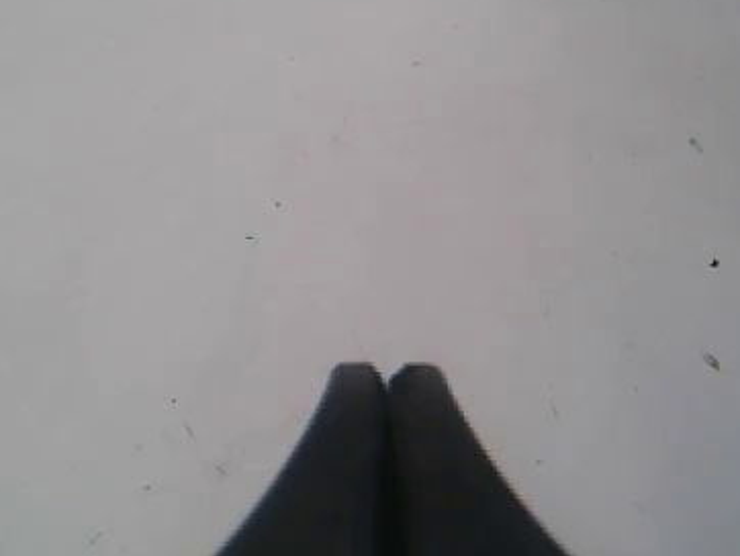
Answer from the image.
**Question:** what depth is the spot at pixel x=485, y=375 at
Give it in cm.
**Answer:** 29.1 centimeters

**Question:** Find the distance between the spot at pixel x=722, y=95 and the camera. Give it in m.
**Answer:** 0.341 meters

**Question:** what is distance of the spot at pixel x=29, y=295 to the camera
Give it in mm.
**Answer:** 362 millimeters

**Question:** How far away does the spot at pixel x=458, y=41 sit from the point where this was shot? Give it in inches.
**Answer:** 15.6 inches

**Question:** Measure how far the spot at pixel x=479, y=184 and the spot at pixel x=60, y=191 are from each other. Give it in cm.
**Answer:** 16.8 centimeters

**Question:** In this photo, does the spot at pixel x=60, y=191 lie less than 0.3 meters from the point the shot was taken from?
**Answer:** no

